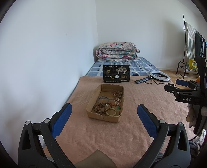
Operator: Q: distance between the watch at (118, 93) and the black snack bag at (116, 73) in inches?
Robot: Roughly 8.4 inches.
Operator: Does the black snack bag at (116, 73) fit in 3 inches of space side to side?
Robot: No.
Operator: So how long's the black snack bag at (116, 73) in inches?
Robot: Roughly 9.2 inches.
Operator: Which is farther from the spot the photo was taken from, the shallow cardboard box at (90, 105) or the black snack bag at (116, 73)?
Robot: The black snack bag.
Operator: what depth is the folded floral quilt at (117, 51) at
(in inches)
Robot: Roughly 48.6 inches.
